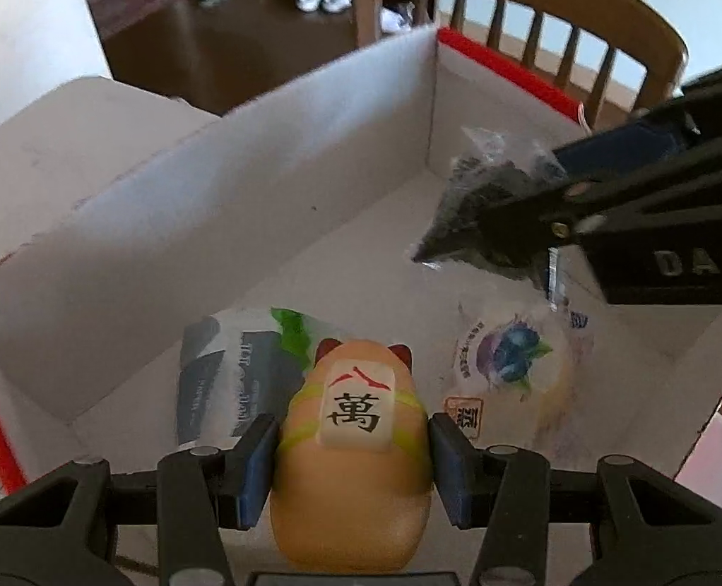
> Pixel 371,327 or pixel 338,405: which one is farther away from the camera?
pixel 371,327
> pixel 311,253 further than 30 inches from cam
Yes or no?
No
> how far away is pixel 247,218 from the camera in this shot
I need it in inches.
9.8
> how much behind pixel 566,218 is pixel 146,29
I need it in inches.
73.3
